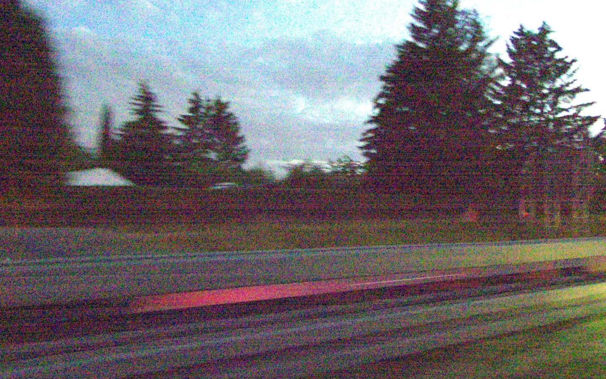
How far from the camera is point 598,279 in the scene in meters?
5.03

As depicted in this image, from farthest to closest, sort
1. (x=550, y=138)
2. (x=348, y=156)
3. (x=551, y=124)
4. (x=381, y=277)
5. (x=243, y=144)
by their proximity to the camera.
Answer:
(x=348, y=156) → (x=243, y=144) → (x=551, y=124) → (x=550, y=138) → (x=381, y=277)

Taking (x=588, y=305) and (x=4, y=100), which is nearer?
(x=588, y=305)

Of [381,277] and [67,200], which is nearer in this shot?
[381,277]

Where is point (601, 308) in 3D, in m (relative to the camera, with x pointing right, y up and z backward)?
(3.22, -1.23, -4.44)

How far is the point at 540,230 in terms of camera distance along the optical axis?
28.0 metres

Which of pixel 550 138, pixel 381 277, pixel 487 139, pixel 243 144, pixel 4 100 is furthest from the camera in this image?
pixel 243 144

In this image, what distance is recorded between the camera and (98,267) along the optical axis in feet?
16.4

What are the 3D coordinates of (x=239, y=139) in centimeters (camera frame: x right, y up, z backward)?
(-829, 622, -5449)

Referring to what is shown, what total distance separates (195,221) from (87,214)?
5.11m

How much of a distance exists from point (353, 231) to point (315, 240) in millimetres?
2863

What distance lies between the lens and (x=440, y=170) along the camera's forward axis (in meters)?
31.3

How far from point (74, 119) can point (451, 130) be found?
2466cm

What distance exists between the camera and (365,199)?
2804 cm

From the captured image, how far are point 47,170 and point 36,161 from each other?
1.69ft

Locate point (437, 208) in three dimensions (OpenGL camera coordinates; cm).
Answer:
(1031, -140, -3168)

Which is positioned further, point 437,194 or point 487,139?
point 437,194

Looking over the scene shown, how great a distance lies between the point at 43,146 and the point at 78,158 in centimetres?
1962

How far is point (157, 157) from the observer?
31.9m

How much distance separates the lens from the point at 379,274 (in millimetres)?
3144

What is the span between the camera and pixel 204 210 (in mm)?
21914

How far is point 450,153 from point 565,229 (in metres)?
9.49

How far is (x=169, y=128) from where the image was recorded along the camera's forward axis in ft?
109
